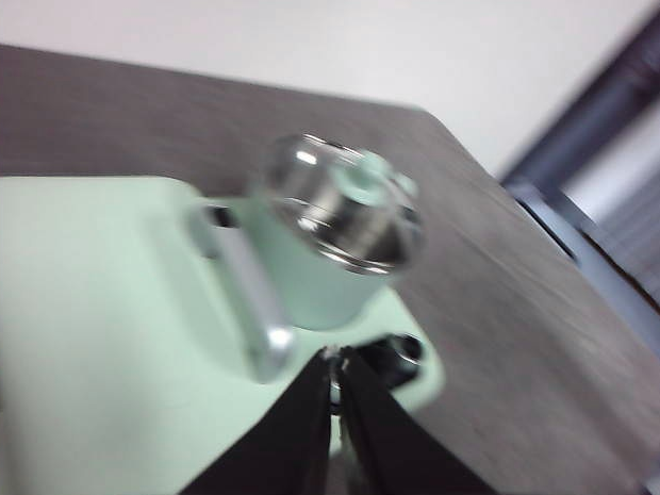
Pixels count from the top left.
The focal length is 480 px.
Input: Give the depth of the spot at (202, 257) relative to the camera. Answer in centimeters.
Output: ~37.1 centimeters
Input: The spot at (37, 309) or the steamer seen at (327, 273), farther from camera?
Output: the steamer seen at (327, 273)
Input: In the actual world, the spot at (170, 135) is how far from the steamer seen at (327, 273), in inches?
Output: ~13.3 inches
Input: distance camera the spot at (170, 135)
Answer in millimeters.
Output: ~597 millimeters
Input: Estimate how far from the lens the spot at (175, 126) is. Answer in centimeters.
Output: ~61.3 centimeters
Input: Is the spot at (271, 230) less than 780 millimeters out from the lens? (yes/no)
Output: yes
